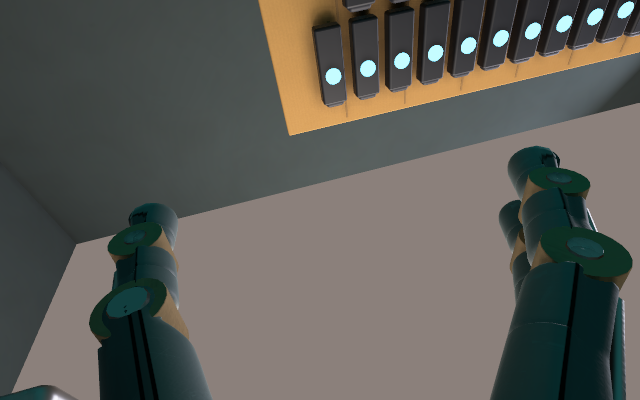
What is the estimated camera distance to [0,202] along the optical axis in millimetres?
1983

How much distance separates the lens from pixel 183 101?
2.07 metres

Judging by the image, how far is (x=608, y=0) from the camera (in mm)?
1027

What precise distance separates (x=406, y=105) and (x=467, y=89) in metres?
0.22

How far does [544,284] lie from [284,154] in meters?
2.44

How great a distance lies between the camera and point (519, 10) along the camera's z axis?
3.324 ft

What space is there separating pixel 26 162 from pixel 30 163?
20 millimetres

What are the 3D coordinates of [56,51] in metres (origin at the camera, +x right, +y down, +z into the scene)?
(-1.367, -0.770, 1.766)

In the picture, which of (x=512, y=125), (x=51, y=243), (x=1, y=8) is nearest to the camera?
(x=1, y=8)

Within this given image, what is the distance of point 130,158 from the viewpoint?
7.287ft

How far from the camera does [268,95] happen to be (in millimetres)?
2159

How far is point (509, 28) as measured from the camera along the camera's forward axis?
1.01 meters

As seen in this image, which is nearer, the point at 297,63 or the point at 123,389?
the point at 123,389

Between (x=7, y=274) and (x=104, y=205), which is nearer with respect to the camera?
(x=7, y=274)

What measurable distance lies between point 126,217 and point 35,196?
543 millimetres

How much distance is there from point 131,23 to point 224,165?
3.207 feet

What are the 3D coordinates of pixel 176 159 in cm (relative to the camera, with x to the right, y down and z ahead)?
(-96.8, -27.3, 229.7)

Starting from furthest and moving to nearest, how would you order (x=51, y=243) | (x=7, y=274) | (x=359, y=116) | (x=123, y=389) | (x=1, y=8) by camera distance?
(x=51, y=243), (x=7, y=274), (x=1, y=8), (x=359, y=116), (x=123, y=389)

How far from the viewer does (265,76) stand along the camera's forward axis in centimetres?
208.1

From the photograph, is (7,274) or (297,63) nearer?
(297,63)

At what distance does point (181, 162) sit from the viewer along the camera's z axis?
2319 millimetres

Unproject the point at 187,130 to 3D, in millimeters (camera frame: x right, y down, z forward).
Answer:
(-851, -446, 2187)

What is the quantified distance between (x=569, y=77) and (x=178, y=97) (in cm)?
281.6
